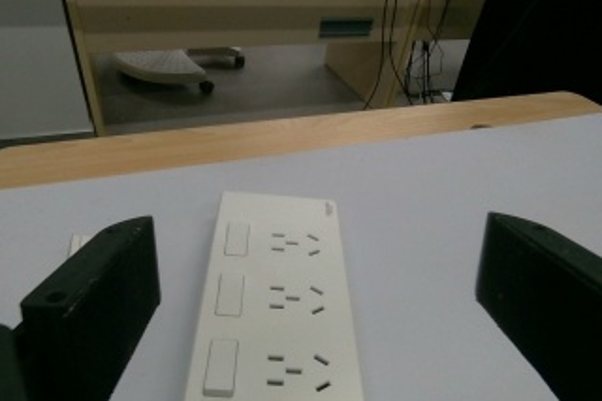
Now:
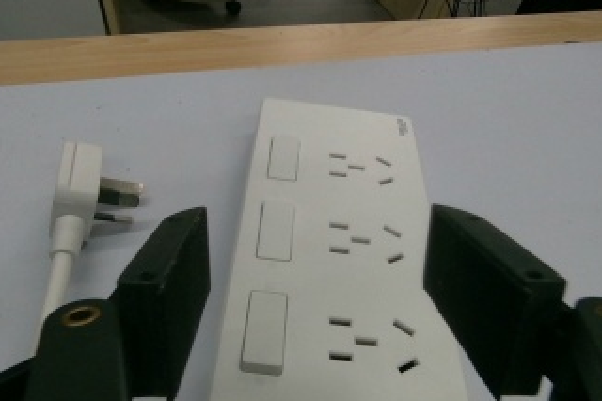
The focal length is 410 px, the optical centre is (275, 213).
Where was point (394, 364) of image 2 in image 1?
[313, 386]
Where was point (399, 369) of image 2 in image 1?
[317, 389]
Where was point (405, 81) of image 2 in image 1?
[338, 168]
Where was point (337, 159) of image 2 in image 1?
[278, 237]
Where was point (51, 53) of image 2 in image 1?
[51, 155]
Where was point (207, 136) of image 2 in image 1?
[180, 221]
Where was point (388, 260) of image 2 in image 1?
[312, 312]
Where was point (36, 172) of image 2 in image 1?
[45, 257]
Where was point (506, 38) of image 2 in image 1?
[425, 125]
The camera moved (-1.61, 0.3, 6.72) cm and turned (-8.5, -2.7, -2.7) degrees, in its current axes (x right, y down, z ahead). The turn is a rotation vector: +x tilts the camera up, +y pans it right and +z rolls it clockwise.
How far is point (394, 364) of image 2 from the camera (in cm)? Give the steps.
In image 1: (313, 386)
Lens distortion: small
Without the rotation = (313, 386) rotated by (8.5, 2.7, 2.7) degrees = (324, 321)
Disparity in x = 324 - 394 = -70 px
Pixels from centre = 324 - 275 = 49 px
Depth = (focal length * move right - pixels from centre * move ahead) / disparity = (410 * (-1.61) - 49 * 6.72) / (-70) = (-660.1 - 329.28) / (-70) = -989.38 / (-70) = 14.1 cm
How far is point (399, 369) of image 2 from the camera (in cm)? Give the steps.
In image 1: (317, 389)
Lens distortion: small
Without the rotation = (317, 389) rotated by (8.5, 2.7, 2.7) degrees = (327, 324)
Disparity in x = 327 - 399 = -72 px
Pixels from centre = 327 - 275 = 52 px
Depth = (focal length * move right - pixels from centre * move ahead) / disparity = (410 * (-1.61) - 52 * 6.72) / (-72) = (-660.1 - 349.44) / (-72) = -1009.54 / (-72) = 14.0 cm
